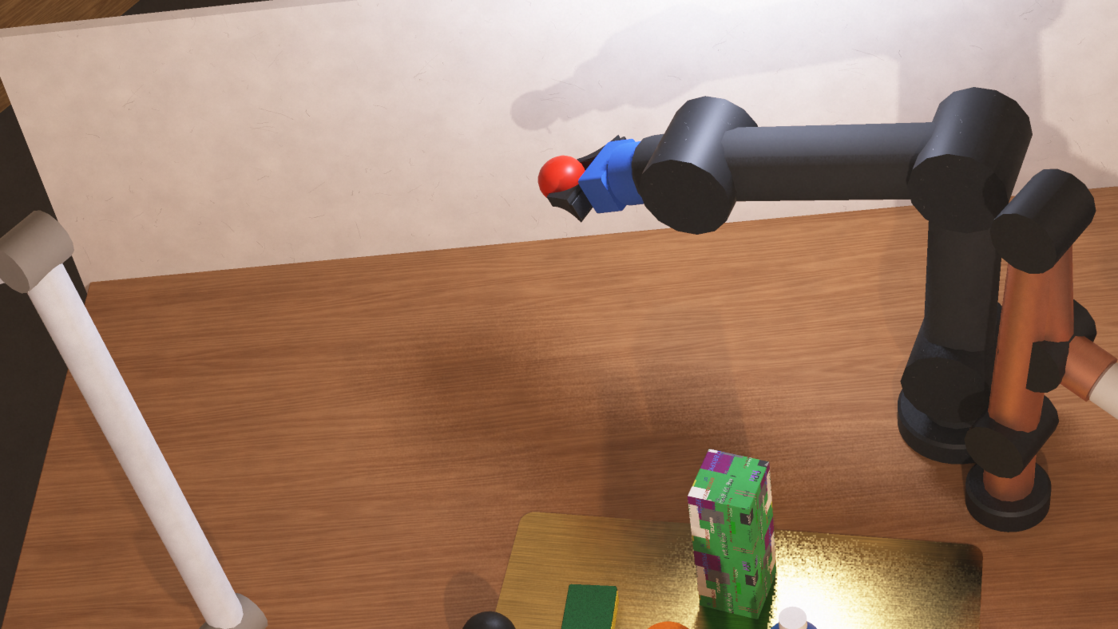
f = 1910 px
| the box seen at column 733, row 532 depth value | 6.9 feet |
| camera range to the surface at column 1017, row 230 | 6.3 feet |
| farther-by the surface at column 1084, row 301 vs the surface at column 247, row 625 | 1.3 feet |
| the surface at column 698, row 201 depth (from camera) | 7.1 feet |
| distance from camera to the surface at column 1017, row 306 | 6.6 feet |
